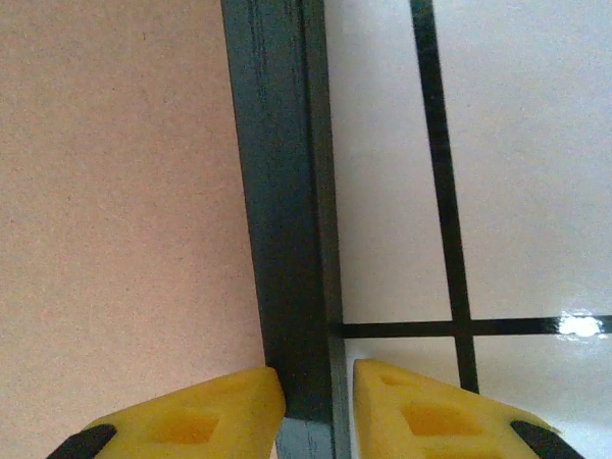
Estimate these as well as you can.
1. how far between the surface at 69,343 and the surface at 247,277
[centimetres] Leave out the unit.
7.5
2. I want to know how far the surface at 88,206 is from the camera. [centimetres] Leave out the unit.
11.1
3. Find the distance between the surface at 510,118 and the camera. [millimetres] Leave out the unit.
74
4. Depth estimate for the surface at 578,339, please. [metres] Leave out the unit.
0.081
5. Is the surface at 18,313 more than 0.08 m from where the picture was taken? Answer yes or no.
Yes
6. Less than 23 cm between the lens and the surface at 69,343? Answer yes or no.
Yes
